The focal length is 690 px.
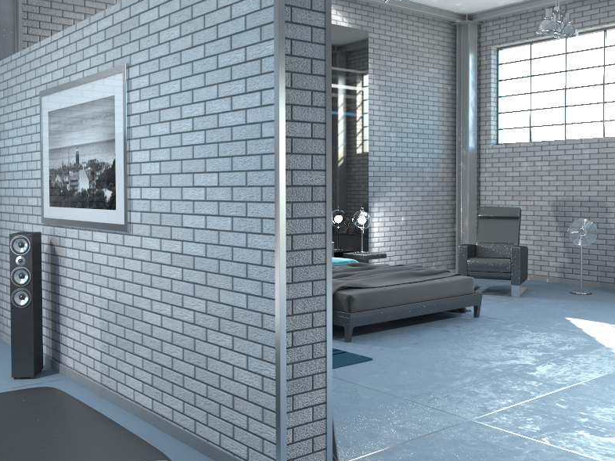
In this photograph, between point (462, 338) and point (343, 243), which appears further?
point (343, 243)

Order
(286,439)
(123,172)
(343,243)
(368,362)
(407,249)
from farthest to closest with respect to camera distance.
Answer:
(407,249)
(343,243)
(368,362)
(123,172)
(286,439)

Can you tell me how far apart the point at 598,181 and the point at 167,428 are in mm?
7557

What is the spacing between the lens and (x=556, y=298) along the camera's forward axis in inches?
341

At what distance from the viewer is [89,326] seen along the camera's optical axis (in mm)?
4662

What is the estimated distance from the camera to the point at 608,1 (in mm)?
9293

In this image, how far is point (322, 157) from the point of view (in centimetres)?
318

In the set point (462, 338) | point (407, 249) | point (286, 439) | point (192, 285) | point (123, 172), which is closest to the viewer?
point (286, 439)

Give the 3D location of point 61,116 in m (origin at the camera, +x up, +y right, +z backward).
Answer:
(0.82, -1.77, -4.88)

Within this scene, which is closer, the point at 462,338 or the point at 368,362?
the point at 368,362

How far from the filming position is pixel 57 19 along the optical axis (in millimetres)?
6797

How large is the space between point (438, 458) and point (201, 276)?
151cm

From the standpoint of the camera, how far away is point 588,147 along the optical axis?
31.5 feet

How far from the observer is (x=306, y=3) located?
307 centimetres

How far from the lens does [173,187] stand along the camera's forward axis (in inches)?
147

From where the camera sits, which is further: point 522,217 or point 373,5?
point 522,217

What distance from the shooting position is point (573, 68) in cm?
992

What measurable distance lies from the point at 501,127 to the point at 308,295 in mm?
8453

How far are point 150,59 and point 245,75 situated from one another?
945 millimetres

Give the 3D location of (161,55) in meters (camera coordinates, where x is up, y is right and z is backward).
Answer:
(0.96, -0.81, -3.77)

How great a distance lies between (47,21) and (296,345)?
511 centimetres

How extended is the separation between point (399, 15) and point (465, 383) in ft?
21.7

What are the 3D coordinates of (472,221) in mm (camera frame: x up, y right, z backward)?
(148, 2545, -10845)
